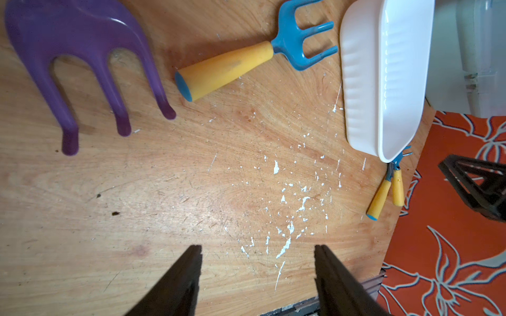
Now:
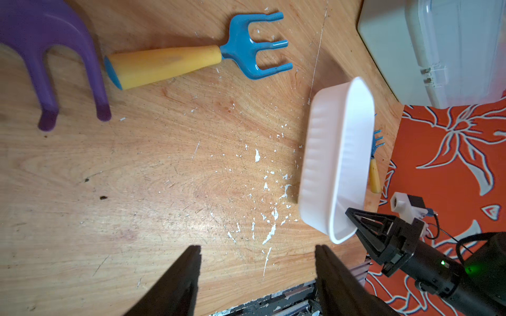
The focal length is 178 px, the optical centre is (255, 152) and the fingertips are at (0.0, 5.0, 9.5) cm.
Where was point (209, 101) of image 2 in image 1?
[229, 110]
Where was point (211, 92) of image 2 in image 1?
[231, 100]
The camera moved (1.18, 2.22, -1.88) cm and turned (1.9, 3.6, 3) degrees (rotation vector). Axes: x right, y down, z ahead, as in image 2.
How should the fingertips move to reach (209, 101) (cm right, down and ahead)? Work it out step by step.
Match in image 1: (229, 110)
Lens distortion: small
Without the rotation = (229, 110) rotated by (-1.9, -3.6, -3) degrees = (216, 117)
Shift in y = 117 - 101 = 16 px
Pixels from centre = 117 - 152 = -35 px
Depth = (focal length × move down - pixels from centre × move ahead) / shift = (178 × 2.22 - (-35) × (-1.88)) / 16 = (395.16 - 65.8) / 16 = 329.36 / 16 = 20.6 cm
Right of the camera ≈ -5.4 cm
Down from the camera ≈ -5.6 cm
Offset = (right, down, depth) - fingertips = (-5.4, -5.6, 20.6) - (0.0, 5.0, 9.5) = (-5.4, -10.6, 11.1) cm
Between the fingers? no
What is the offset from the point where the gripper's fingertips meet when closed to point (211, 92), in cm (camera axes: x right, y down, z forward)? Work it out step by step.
Match in image 1: (231, 100)
Lens distortion: small
Without the rotation = (231, 100) rotated by (-1.9, -3.6, -3) degrees = (217, 107)
Shift in y = 107 - 92 = 15 px
Pixels from centre = 107 - 152 = -45 px
Depth = (focal length × move down - pixels from centre × move ahead) / shift = (178 × 2.22 - (-45) × (-1.88)) / 15 = (395.16 - 84.6) / 15 = 310.56 / 15 = 20.7 cm
Right of the camera ≈ -5.1 cm
Down from the camera ≈ -6.7 cm
Offset = (right, down, depth) - fingertips = (-5.1, -6.7, 20.7) - (0.0, 5.0, 9.5) = (-5.1, -11.7, 11.2) cm
Between the fingers? no
